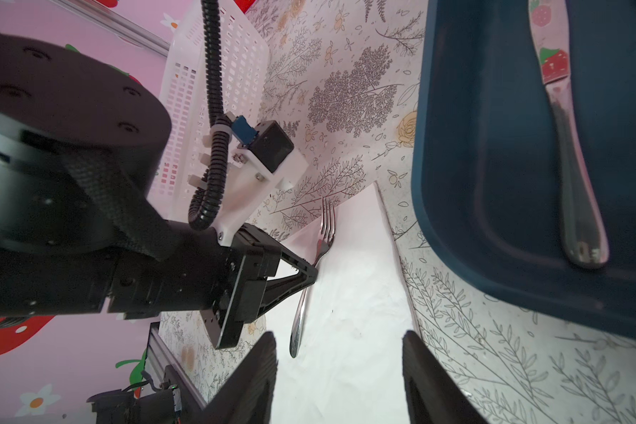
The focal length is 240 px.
sideways offset of the knife at <582, 228> from fingertips:
right by 4.9 inches
left-right and up-down from the gripper's centerline to the tray at <484, 170>:
right by 3.8 inches, up by 1.5 inches
side shift to align with the fork:
left by 0.4 inches
gripper-frame vertical shift to the knife at <582, 228>:
up by 1.0 inches
